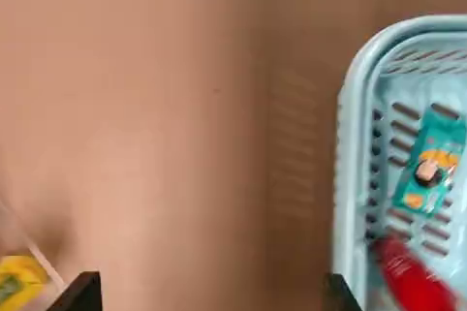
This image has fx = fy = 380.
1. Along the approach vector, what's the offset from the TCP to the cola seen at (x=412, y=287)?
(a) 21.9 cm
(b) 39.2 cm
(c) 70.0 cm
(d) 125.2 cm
a
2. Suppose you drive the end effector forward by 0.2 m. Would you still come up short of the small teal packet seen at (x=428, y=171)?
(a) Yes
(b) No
a
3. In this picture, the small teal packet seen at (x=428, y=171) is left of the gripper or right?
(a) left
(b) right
b
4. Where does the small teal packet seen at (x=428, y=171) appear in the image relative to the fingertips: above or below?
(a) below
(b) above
b
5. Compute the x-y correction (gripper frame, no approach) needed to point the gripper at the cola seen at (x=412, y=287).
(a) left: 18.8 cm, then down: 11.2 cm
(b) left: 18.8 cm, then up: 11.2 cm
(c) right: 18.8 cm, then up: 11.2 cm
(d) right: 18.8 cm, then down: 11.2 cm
d
